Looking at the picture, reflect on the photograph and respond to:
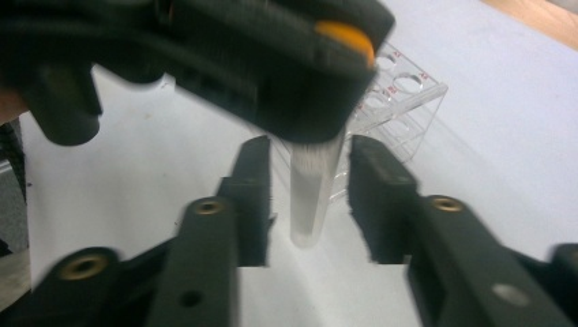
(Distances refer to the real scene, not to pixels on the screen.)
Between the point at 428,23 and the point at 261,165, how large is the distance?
1.074ft

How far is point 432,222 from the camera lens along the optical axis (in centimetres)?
6.9

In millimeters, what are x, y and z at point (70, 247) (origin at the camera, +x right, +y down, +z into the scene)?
(-149, 57, 200)

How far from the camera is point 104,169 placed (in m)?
0.235

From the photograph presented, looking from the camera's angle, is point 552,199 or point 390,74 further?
point 552,199

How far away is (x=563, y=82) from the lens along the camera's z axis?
0.866ft

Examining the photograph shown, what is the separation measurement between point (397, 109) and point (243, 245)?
0.126 metres

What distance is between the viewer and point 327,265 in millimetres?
187

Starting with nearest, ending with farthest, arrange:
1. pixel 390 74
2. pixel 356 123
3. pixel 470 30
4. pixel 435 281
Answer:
pixel 435 281 → pixel 356 123 → pixel 390 74 → pixel 470 30

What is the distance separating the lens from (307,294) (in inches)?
6.99

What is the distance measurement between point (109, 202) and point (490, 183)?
279 mm

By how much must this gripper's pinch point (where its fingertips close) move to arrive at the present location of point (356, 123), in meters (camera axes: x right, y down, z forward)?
(0.028, -0.030, 0.047)

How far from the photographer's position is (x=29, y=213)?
0.216m

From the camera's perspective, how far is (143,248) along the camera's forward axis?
19.8cm

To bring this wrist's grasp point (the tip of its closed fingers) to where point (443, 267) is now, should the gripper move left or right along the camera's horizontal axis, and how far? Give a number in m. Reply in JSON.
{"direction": "right", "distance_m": 0.023}

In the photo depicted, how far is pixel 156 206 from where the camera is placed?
215mm

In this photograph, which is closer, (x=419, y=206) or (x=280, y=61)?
(x=280, y=61)

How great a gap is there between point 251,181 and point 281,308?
0.127m

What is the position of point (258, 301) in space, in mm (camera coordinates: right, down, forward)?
(-18, 82, 177)

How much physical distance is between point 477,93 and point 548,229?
12.7 centimetres

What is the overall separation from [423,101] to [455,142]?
3.58 inches

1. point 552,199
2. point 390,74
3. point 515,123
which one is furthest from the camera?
point 515,123

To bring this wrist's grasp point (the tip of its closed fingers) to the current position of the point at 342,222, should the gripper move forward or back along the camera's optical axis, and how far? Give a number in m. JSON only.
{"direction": "forward", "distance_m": 0.089}

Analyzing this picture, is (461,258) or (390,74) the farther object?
(390,74)

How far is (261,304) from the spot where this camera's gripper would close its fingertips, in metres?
0.101

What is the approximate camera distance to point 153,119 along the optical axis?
0.861 feet

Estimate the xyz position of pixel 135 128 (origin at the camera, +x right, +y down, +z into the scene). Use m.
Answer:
(-0.133, -0.031, 0.257)
